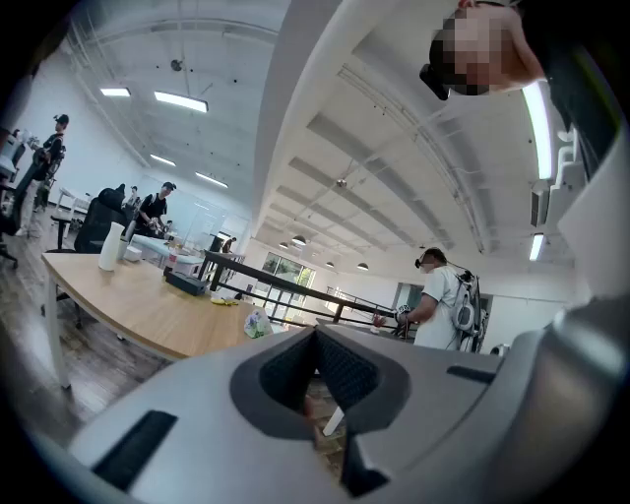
1. Work out how far the white beamed ceiling @ [324, 118] is from the camera's viewpoint. [meters]
About 2.02 m.
2. Is the point at [311, 233] at less than 9.3 m from the camera? Yes or no?
yes
3. Estimate the camera's range to the point at [203, 185]. [meters]
4.66 m or so.
4. How far away does the point at [346, 117] sit from the point where this was shot? [meters]
It's about 1.88 m away.
5. Please report the distance between the lens and the point at [187, 208]. [meters]
It's about 4.39 m away.
